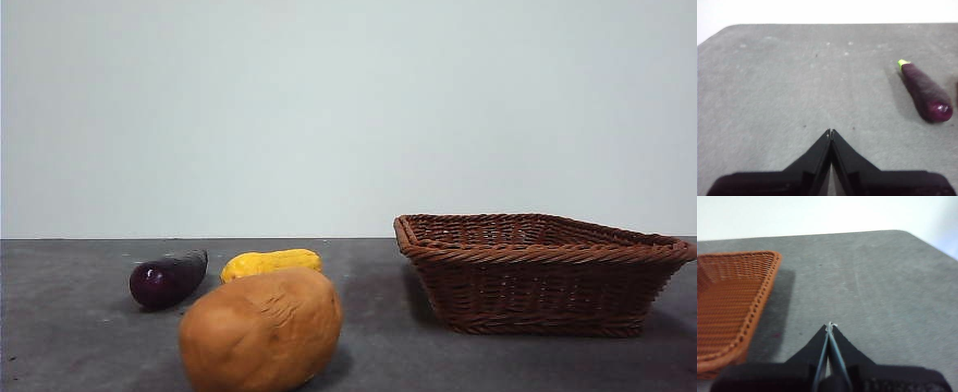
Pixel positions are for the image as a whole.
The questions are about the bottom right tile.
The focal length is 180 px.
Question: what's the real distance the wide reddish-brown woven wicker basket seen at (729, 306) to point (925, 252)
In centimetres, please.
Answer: 54.2 centimetres

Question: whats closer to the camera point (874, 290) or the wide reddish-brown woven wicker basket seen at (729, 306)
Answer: The wide reddish-brown woven wicker basket seen at (729, 306)

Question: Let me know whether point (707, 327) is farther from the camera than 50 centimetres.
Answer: Nope

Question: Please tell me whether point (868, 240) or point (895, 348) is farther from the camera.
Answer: Point (868, 240)

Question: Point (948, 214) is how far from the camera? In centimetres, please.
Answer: 74.2 centimetres

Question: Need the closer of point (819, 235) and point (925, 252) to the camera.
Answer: Point (925, 252)

